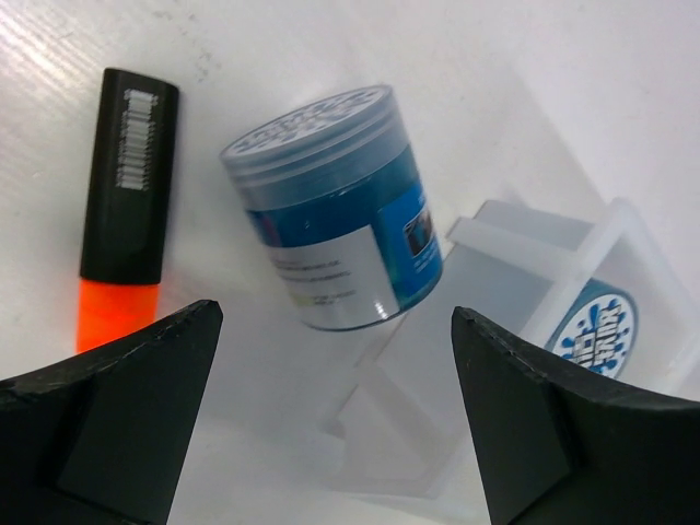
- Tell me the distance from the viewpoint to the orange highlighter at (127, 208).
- 14.9 centimetres
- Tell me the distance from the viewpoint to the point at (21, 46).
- 13.5 centimetres
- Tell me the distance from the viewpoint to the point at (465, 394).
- 13.1 centimetres
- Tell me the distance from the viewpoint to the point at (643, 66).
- 25.8 centimetres
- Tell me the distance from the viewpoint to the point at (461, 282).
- 21.6 centimetres
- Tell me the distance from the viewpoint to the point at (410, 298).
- 15.1 centimetres
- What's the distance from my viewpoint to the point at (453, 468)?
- 16.6 centimetres
